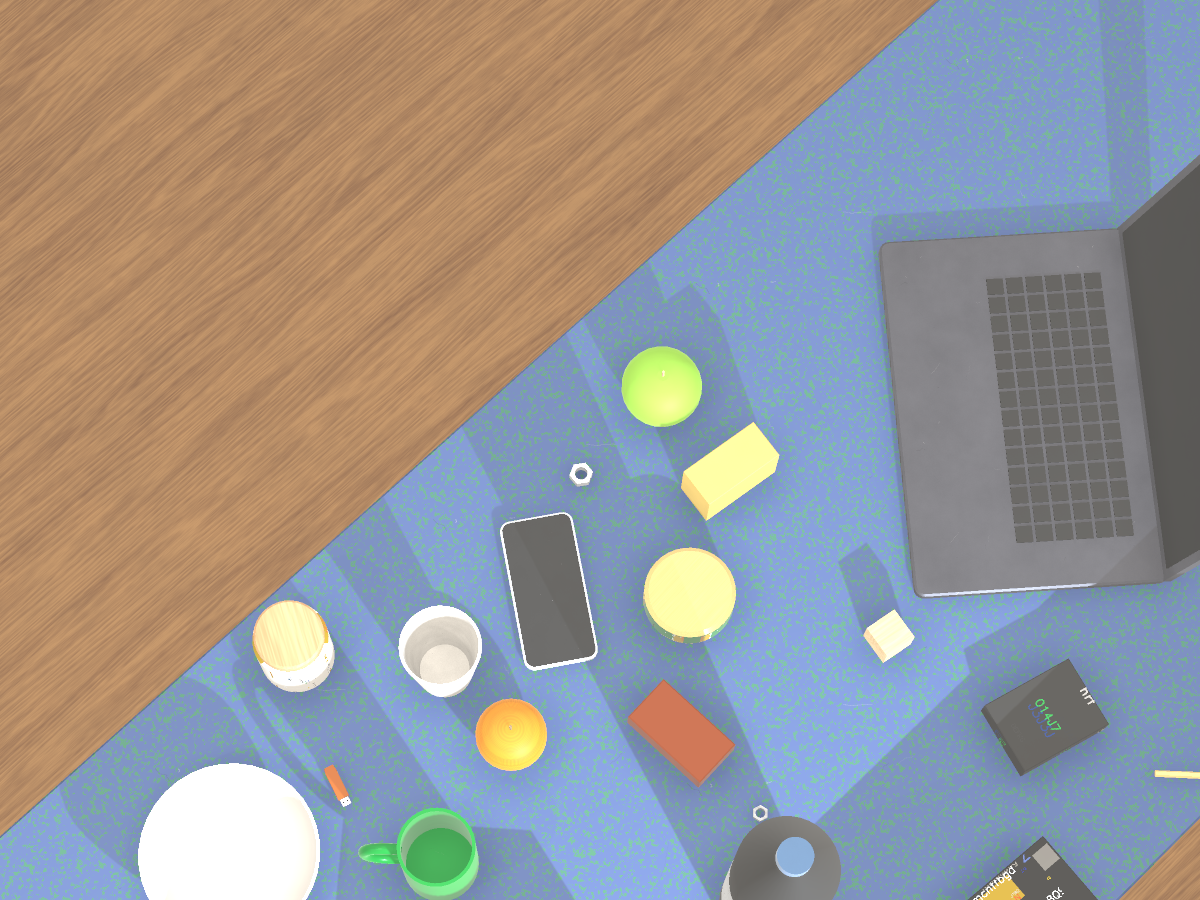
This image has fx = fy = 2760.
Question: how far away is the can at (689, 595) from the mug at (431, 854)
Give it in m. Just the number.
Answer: 0.33

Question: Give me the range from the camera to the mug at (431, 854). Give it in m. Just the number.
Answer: 2.51

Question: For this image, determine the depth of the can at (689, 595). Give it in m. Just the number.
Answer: 2.55

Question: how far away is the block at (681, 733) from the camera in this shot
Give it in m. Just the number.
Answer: 2.52

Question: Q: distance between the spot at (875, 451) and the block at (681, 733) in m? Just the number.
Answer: 0.34

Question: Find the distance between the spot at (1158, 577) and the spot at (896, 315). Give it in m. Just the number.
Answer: 0.35

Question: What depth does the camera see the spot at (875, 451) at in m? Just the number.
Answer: 2.63

